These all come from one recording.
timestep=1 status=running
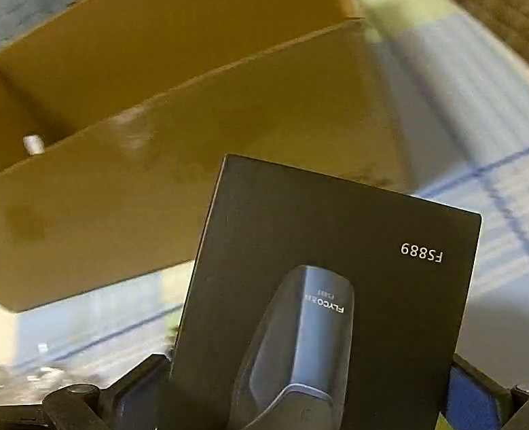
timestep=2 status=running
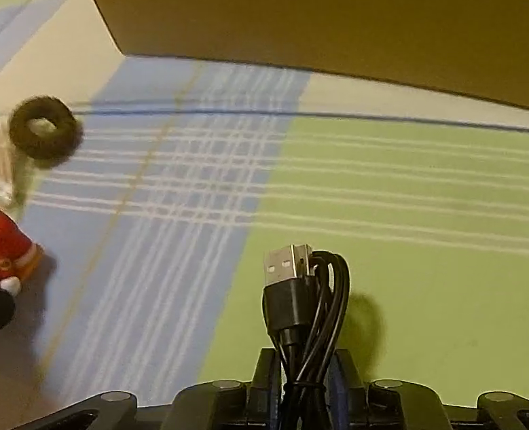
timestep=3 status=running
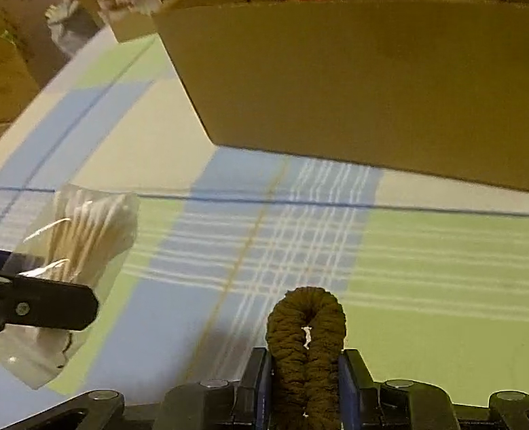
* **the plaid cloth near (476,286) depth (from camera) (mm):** 259
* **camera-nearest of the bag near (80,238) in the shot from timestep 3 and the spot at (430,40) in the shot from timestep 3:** bag near (80,238) in the shot from timestep 3
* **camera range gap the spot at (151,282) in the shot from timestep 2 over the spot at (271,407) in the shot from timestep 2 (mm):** 130
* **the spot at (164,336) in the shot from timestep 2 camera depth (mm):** 208
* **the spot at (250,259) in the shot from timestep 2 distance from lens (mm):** 222
